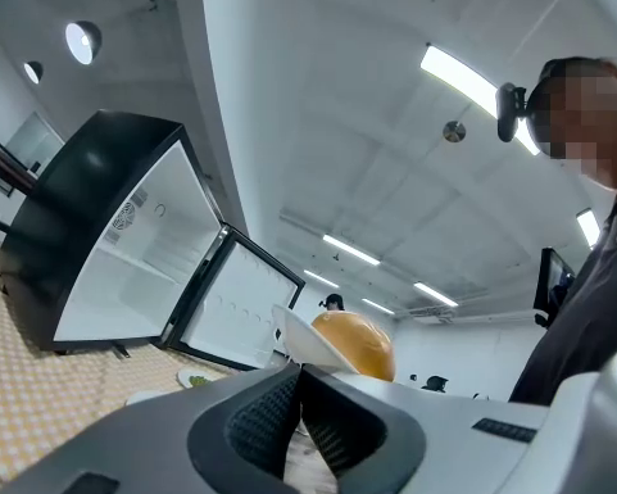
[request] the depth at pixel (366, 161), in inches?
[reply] 114.7in
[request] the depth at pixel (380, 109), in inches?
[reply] 87.1in
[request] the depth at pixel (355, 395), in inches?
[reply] 2.6in
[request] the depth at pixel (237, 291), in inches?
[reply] 27.0in
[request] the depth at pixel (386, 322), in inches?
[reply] 243.2in
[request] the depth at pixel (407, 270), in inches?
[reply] 181.2in
